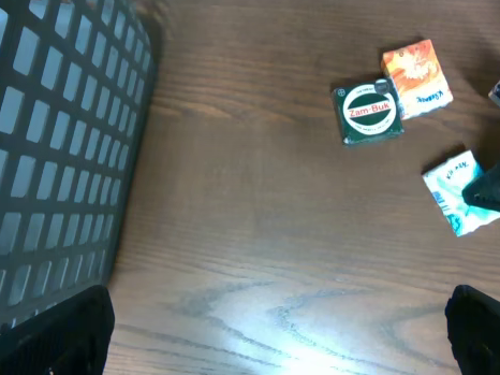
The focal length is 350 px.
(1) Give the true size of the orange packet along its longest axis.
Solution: around 2.9 inches
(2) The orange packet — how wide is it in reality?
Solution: That'd be about 1.9 inches.
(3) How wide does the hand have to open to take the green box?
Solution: Best guess: 2.6 inches.
